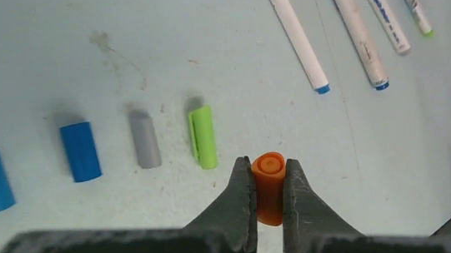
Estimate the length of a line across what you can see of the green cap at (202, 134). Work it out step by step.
True size ≈ 4.0 cm
Edges: (199, 108), (207, 168)
Size in pixels = √((207 - 199)² + (168 - 108)²) = 61 px
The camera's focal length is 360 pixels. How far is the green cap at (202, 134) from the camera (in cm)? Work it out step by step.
Distance from the camera = focal length · true size / size in pixels = 360 · 4.0 / 61 = 23.6 cm
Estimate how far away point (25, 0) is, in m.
0.185
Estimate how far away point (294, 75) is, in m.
0.283
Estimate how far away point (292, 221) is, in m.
0.084
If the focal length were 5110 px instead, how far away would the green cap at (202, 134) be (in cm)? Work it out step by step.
Distance from the camera = focal length · true size / size in pixels = 5110 · 4.0 / 61 = 335.1 cm
